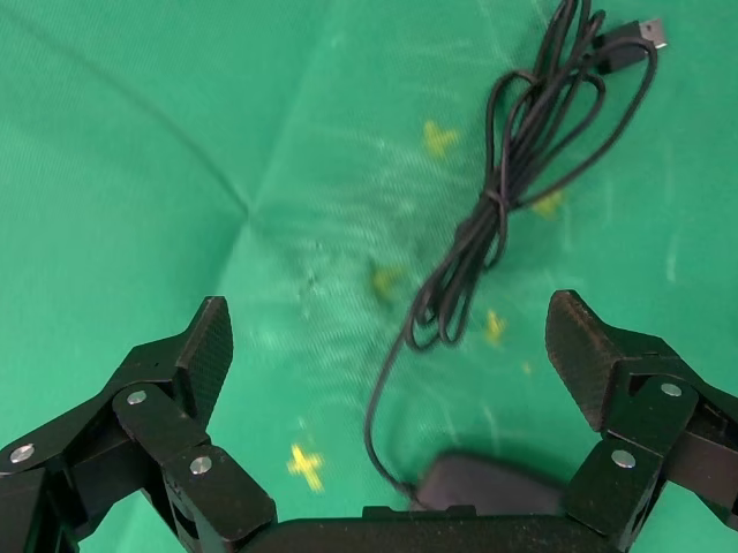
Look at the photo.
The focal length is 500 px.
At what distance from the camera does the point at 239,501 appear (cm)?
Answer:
roughly 7.3 centimeters
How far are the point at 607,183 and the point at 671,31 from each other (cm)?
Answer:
roughly 6.5 centimeters
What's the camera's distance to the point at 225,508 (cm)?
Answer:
roughly 7.2 centimeters
